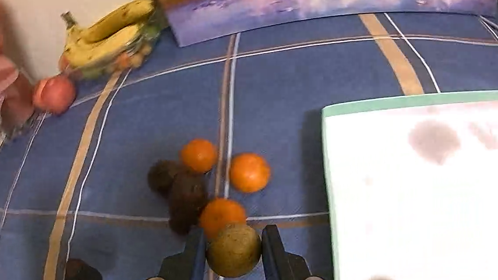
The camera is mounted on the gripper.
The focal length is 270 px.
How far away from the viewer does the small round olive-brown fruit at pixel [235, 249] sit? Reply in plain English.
Roughly 11.4 cm from the viewpoint.

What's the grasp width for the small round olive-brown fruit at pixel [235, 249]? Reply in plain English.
2.2 cm, roughly.

